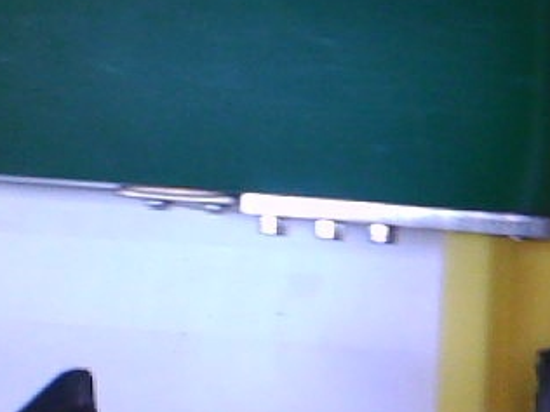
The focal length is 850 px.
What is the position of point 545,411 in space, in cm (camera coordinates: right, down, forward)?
(3.5, 2.6, 10.9)

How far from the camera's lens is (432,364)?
0.273m

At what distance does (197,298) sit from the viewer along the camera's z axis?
288 millimetres

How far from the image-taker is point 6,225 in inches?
11.90

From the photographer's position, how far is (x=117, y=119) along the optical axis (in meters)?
0.221

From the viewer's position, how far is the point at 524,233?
0.203m

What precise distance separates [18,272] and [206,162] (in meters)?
0.115

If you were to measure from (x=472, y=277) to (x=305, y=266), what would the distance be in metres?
0.061

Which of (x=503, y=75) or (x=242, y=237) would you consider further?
(x=242, y=237)

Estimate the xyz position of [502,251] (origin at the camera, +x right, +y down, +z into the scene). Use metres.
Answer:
(0.066, 0.013, 0.249)

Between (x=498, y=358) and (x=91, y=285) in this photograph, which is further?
(x=91, y=285)

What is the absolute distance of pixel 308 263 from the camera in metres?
0.282

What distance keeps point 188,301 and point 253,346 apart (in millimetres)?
26

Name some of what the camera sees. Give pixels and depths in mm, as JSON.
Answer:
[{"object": "yellow tray", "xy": [523, 318], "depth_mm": 267}]

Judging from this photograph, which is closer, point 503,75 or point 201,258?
point 503,75

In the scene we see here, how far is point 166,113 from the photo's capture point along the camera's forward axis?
0.219 metres

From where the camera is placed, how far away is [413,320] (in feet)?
0.902

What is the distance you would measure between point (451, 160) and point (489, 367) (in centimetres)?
7.2
